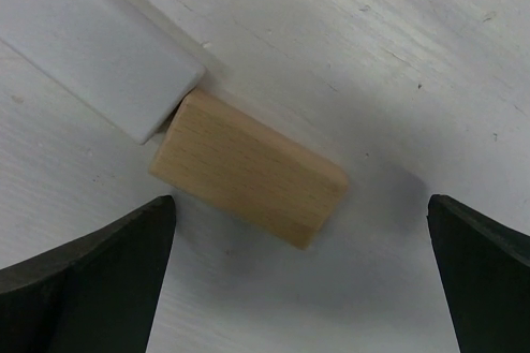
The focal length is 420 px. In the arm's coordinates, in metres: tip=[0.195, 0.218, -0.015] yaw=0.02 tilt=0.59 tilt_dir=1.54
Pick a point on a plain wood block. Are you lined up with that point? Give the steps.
Plain wood block: pixel (247, 167)
Spot straight below the gripper: (304, 195)
Gap right in the picture ≈ -0.019 m
Gap up in the picture ≈ 0.015 m
Picture right, in the arm's axes = (cos(yaw), sin(yaw)) = (cos(0.02), sin(0.02)) = (1.000, 0.020)
Picture up, in the arm's axes = (-sin(yaw), cos(yaw)) = (-0.020, 1.000)
Move = gap right × picture right + gap up × picture up = -0.019 × (1.000, 0.020) + 0.015 × (-0.020, 1.000) = (-0.019, 0.015) m
New position = tip + move = (0.195, 0.218) + (-0.019, 0.015) = (0.176, 0.233) m
Length of the move = √((-0.019)² + 0.015²) = 0.024 m
Lined up (within 0.02 m)? 0.024 ≥ 0.02, so no
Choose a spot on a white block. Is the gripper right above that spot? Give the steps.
White block: pixel (90, 50)
Spot straight below the gripper: (304, 195)
Gap right in the picture ≈ -0.062 m
Gap up in the picture ≈ 0.051 m
Picture right, in the arm's axes = (cos(yaw), sin(yaw)) = (cos(0.02), sin(0.02)) = (1.000, 0.020)
Picture up, in the arm's axes = (-sin(yaw), cos(yaw)) = (-0.020, 1.000)
Move = gap right × picture right + gap up × picture up = -0.062 × (1.000, 0.020) + 0.051 × (-0.020, 1.000) = (-0.063, 0.050) m
New position = tip + move = (0.195, 0.218) + (-0.063, 0.050) = (0.132, 0.268) m
Length of the move = √((-0.063)² + 0.050²) = 0.080 m
Lined up (within 0.02 m)? 0.080 ≥ 0.02, so no
